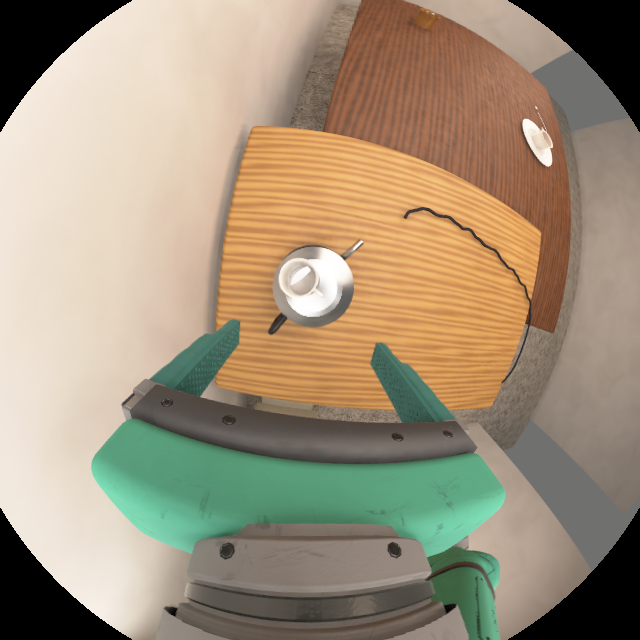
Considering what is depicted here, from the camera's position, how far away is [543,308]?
2.628ft

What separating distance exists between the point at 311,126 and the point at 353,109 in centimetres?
85.6

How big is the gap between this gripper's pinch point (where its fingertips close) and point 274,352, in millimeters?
578

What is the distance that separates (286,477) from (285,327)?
0.698m

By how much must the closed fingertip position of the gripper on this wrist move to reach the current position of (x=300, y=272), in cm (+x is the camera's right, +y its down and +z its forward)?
(-3.1, -12.7, 27.9)

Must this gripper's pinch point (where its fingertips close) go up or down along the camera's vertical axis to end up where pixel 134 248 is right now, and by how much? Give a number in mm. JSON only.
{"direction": "up", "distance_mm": 152}

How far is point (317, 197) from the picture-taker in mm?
630

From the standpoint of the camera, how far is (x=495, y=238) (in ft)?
2.229

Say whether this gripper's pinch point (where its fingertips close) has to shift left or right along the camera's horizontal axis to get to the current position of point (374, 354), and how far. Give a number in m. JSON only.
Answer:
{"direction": "right", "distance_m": 0.064}

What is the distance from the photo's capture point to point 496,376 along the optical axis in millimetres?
859

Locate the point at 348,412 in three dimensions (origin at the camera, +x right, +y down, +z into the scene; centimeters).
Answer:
(23.8, 77.3, 174.9)

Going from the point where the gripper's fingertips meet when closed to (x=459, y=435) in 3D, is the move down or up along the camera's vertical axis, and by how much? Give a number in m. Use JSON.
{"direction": "down", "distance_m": 0.025}

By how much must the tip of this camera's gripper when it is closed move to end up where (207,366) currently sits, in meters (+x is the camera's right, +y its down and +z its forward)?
(-0.059, 0.007, -0.080)

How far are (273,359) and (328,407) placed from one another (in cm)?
114.1

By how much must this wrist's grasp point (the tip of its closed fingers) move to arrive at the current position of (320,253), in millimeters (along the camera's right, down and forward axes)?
(13, -172, 281)

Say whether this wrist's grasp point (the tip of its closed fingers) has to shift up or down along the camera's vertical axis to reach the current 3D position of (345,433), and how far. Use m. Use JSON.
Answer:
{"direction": "down", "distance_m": 0.016}

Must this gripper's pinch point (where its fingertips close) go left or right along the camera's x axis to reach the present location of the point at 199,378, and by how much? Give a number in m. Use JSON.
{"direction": "left", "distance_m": 0.059}

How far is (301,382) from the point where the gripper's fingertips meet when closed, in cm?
62.7

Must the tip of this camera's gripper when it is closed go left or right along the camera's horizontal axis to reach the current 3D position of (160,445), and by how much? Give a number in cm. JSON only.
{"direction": "left", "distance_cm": 3.2}

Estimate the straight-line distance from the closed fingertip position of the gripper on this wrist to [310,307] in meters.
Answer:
0.305
